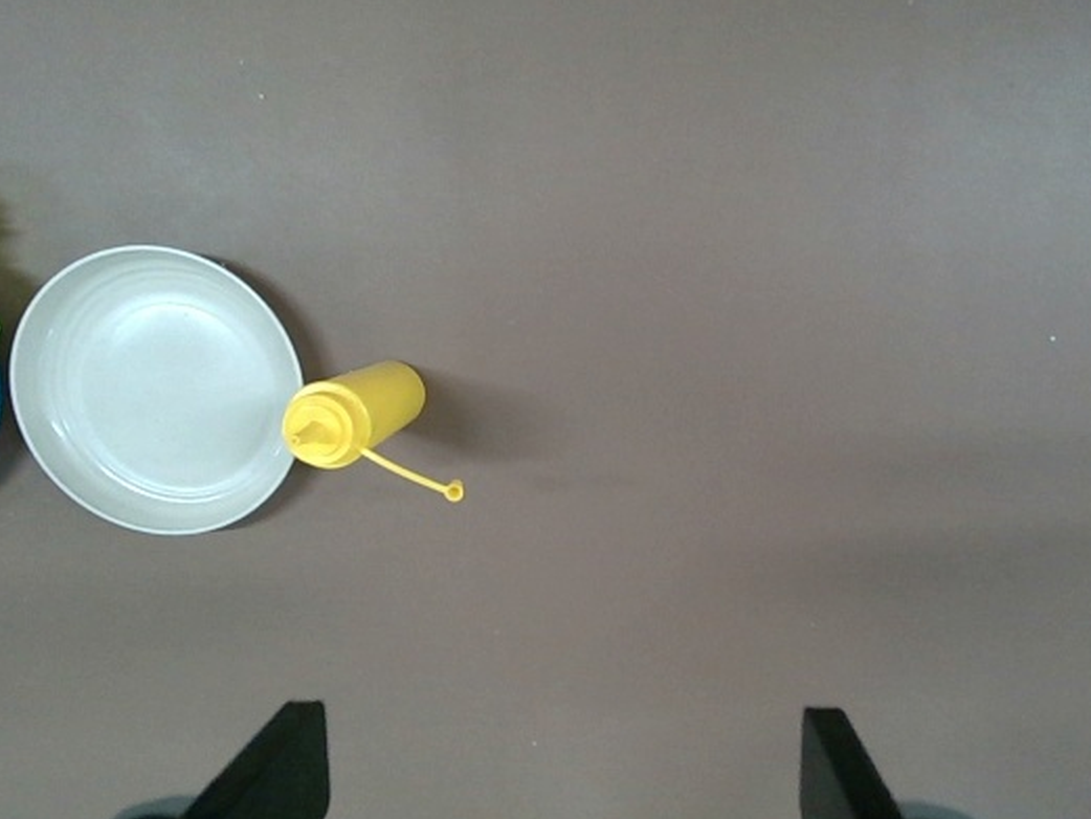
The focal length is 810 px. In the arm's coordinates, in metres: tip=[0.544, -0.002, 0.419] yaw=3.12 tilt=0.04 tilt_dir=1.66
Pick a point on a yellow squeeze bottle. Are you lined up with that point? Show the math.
Yellow squeeze bottle: at (342, 415)
Going straight down, the gripper lands at: (600, 420)
Gap right in the image ≈ -0.136 m
Gap up in the image ≈ 0.026 m
Image right, in the arm's axes = (cos(yaw), sin(yaw)) = (cos(3.12), sin(3.12)) = (-1.000, 0.022)
Image up, in the arm's axes = (-sin(yaw), cos(yaw)) = (-0.022, -1.000)
Move = gap right * image right + gap up * image up = -0.136 * (-1.000, 0.022) + 0.026 * (-0.022, -1.000) = (0.135, -0.029) m
New position = tip + move = (0.544, -0.002) + (0.135, -0.029) = (0.679, -0.031) m
Length of the move = sqrt(0.135^2 + (-0.029)^2) = 0.138 m
Lined up (within 0.02 m)? 0.138 >= 0.02, so no
